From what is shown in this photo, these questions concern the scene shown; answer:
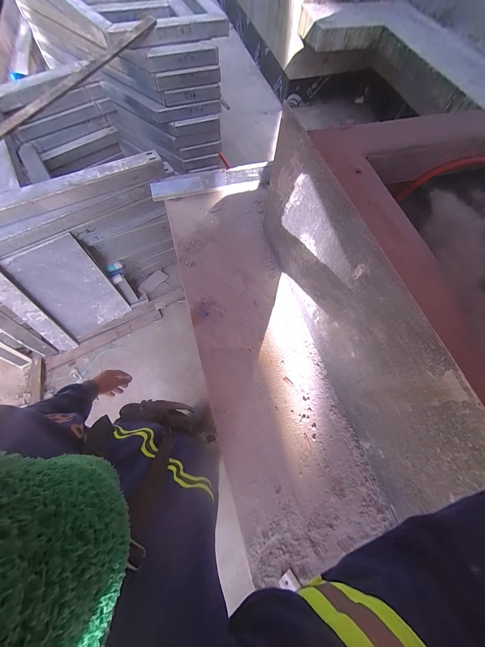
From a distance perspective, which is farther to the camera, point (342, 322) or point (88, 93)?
point (88, 93)

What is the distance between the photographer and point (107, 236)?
133.3cm

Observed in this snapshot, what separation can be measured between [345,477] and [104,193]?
1.567 meters

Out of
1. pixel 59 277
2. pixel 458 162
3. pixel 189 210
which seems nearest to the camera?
pixel 458 162

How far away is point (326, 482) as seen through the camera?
0.636 metres

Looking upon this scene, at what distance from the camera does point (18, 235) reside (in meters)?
1.053

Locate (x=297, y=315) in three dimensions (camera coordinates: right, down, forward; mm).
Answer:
(205, -28, 828)

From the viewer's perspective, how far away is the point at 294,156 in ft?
1.954

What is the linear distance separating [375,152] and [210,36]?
177.5 cm

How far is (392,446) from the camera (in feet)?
1.735

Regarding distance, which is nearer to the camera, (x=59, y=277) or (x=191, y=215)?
(x=191, y=215)

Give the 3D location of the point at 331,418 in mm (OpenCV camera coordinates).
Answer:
(278, 296, 699)

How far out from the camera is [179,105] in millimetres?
1581

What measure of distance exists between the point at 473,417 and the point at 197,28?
235.6 centimetres

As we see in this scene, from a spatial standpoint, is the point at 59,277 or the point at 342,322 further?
the point at 59,277

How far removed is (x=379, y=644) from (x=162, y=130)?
2444 millimetres

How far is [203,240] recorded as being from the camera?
95.1 cm

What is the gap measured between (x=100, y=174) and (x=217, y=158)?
1.225 meters

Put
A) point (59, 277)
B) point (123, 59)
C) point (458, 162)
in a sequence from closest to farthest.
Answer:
point (458, 162)
point (59, 277)
point (123, 59)

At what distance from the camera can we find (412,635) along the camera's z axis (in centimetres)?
15.5

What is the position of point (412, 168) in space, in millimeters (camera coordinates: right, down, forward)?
(543, -495, 712)

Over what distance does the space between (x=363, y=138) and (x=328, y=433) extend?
0.871 m

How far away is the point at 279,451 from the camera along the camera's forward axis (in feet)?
2.172
